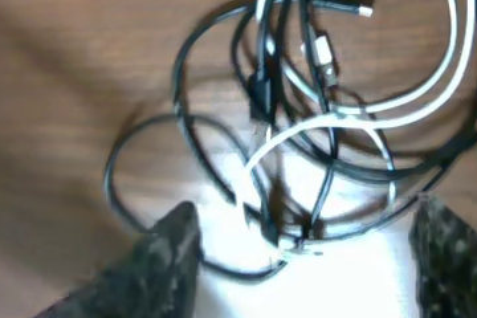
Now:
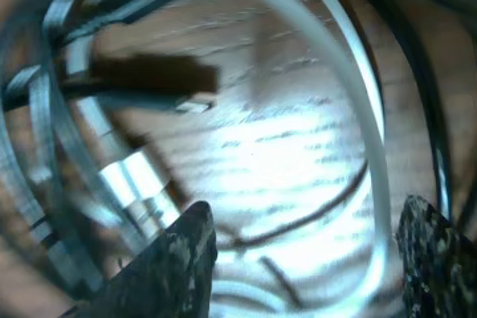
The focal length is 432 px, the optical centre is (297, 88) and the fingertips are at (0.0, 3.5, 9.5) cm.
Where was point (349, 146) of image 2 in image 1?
[434, 48]
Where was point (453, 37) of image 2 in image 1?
out of view
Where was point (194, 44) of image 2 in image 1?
out of view
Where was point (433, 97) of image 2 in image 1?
out of view
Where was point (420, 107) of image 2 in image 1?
[476, 30]
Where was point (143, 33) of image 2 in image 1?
out of view
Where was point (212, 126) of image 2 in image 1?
[364, 29]
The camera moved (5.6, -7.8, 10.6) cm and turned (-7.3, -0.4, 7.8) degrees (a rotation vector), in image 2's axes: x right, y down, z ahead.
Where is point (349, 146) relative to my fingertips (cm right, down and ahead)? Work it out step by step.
Match in image 1: (434, 48)
Lens distortion: small
With the camera's turn undone = (434, 48) rotated by (7.3, 0.4, -7.8) degrees = (430, -28)
Parallax in y = -28 − 146 = -174 px
Pixels from centre = -28 − 88 = -116 px
Depth = (focal length × move down − pixels from centre × move ahead) ÷ parallax = (432 × (-7.8) − (-116) × 10.6) ÷ (-174) = (-3369.6 − (-1229.6)) ÷ (-174) = -2140 ÷ (-174) = 12.3 cm
Right of the camera = (x − centre x) × depth ÷ focal length = (349 − 297) × 12.3 ÷ 432 = 1.5 cm
Down from the camera = (y − centre y) × depth ÷ focal length = (146 − 88) × 12.3 ÷ 432 = 1.7 cm
Offset = (right, down, depth) − fingertips = (1.5, 1.7, 12.3) − (0.0, 3.5, 9.5) = (1.5, -1.8, 2.8) cm
If I closed now, would that point be between the fingertips? no
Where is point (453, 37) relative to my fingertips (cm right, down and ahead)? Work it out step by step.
Match in image 1: out of view, so can't triangulate
Depth by eye ≈ 10.9 cm
Right of the camera = (x − centre x) × depth ÷ focal length = (453 − 297) × 10.9 ÷ 432 = 3.9 cm
Down from the camera = (y − centre y) × depth ÷ focal length = (37 − 88) × 10.9 ÷ 432 = -1.3 cm
Offset = (right, down, depth) − fingertips = (3.9, -1.3, 10.9) − (0.0, 3.5, 9.5) = (3.9, -4.8, 1.4) cm
If I closed now, would that point be between the fingertips? no
